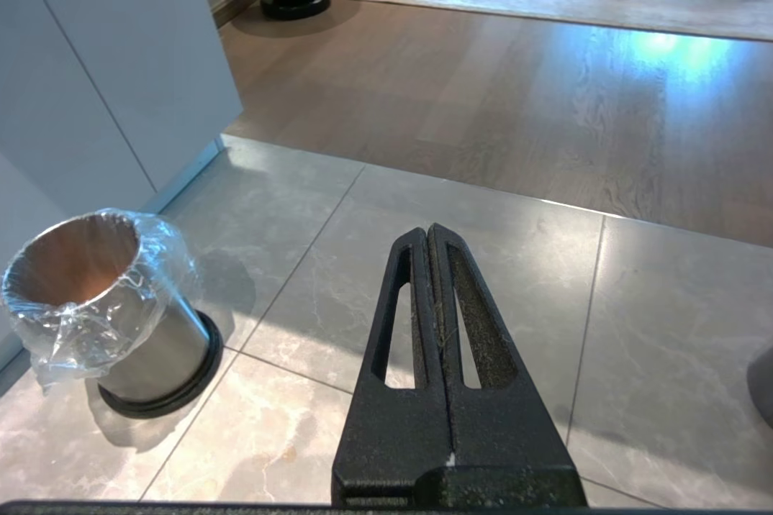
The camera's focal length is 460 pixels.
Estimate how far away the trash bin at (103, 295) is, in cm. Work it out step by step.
True size ≈ 33.0 cm
Opposite edges: (72, 219), (152, 415)
Size in pixels = √((152 − 72)² + (415 − 219)²) = 212 px
Depth = focal length × true size ÷ size in pixels = 460 × 33.0 ÷ 212 = 71.6 cm
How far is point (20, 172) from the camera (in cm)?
70.8
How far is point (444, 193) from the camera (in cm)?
103.4
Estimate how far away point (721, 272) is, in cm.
85.1
